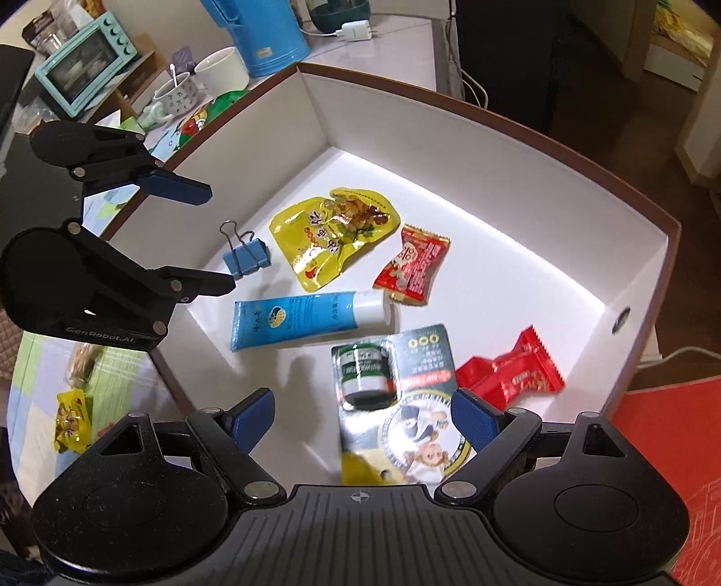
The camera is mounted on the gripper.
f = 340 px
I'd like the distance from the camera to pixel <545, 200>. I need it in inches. 7.8 inches
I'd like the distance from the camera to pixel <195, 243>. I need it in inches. 12.0 inches
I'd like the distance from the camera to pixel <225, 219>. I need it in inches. 12.5 inches
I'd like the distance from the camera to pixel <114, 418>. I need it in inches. 11.3 inches
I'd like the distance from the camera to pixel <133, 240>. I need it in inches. 9.7 inches
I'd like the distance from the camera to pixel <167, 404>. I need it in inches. 11.0 inches
